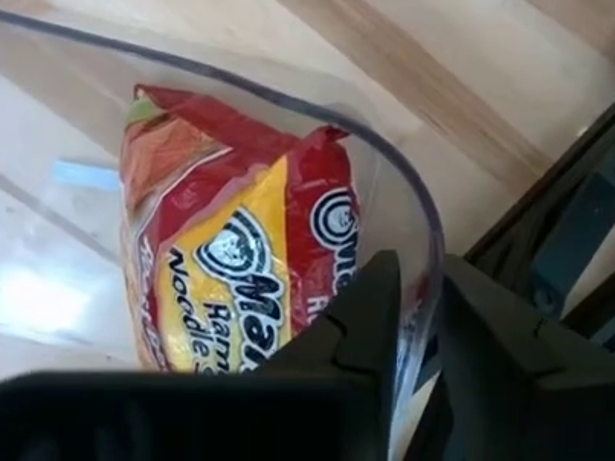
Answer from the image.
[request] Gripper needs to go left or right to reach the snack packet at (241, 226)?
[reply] left
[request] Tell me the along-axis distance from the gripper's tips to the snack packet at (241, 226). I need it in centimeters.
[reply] 2.2 centimeters
